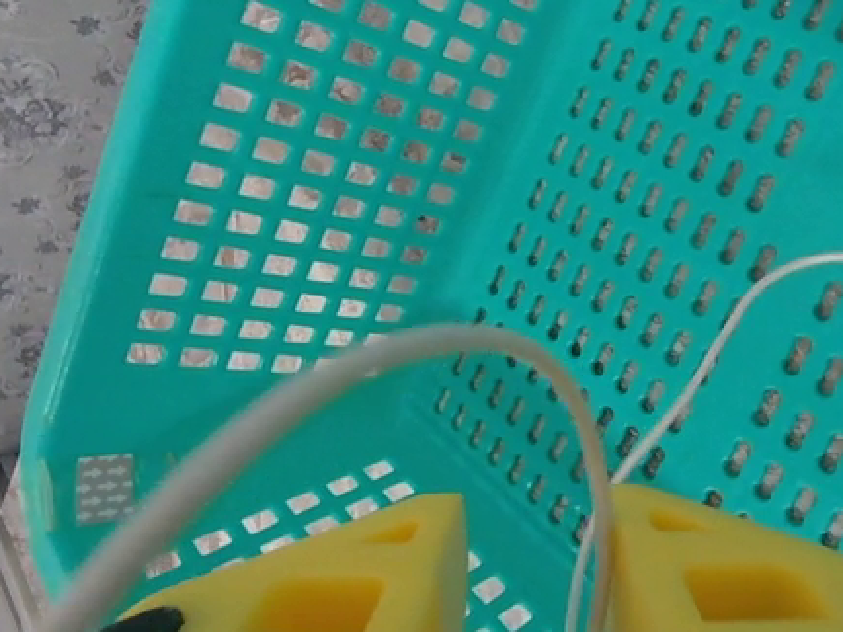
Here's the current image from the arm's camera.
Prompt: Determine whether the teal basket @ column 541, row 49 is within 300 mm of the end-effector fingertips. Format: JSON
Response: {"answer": true}

